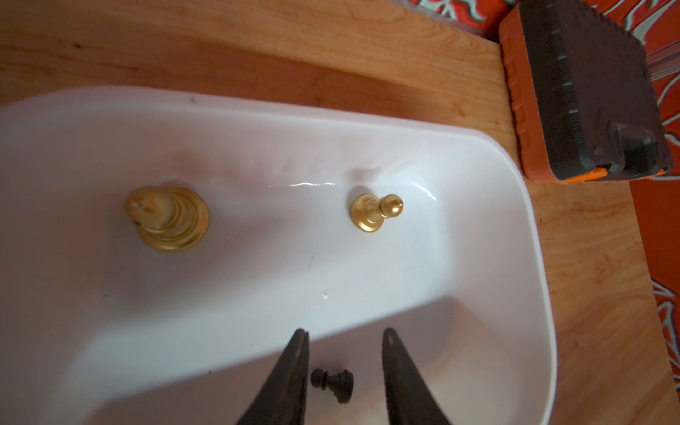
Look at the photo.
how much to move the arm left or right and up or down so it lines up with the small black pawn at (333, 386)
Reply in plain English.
0.006 metres to the left and 0.061 metres down should do it.

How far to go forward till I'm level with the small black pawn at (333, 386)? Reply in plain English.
Looks like 0.016 metres.

